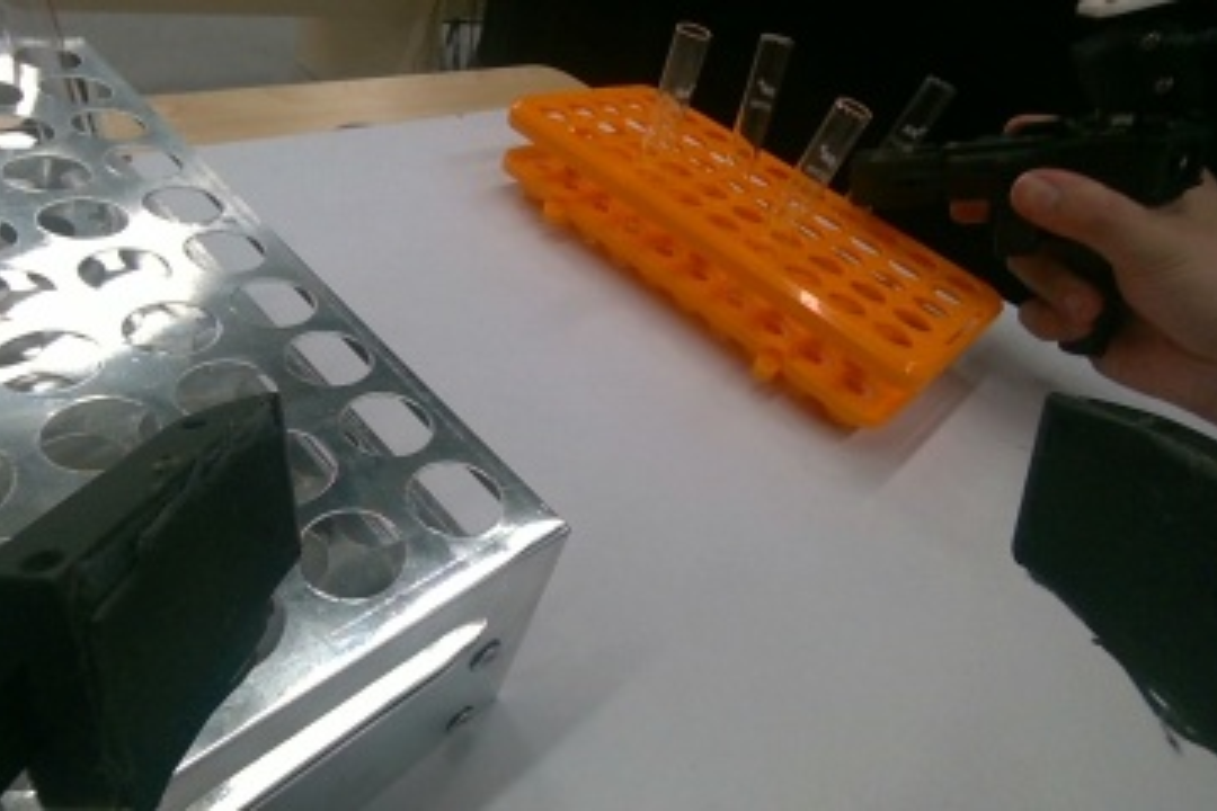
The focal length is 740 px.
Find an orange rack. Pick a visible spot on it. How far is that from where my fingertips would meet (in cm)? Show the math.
Where the fingertips would meet: pixel (644, 447), depth ≈ 11.2 cm
Orange rack: pixel (843, 305), depth ≈ 31.2 cm
Forward = object depth - fingertip depth = 31.2 - 11.2 = 20.0 cm
Right of the fingertips ≈ 10.4 cm
Down from the fingertips ≈ -4.8 cm
Total distance = √(forward² + right² + down²) = √(20.0² + 10.4² + (-4.8)²) = 23.0 cm
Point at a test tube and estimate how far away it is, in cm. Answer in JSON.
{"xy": [775, 45], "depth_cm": 33.1}
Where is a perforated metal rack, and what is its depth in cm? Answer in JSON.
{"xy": [92, 302], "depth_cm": 15.6}
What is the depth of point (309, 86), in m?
0.486
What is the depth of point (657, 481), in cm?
26.8
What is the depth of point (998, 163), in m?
0.324
